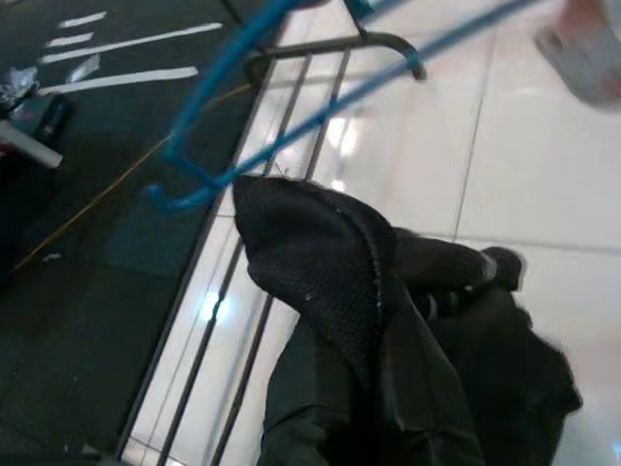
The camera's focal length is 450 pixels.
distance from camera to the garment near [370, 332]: 7.0 cm
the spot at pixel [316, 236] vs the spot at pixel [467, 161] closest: the spot at pixel [316, 236]
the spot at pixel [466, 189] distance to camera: 85.5 cm
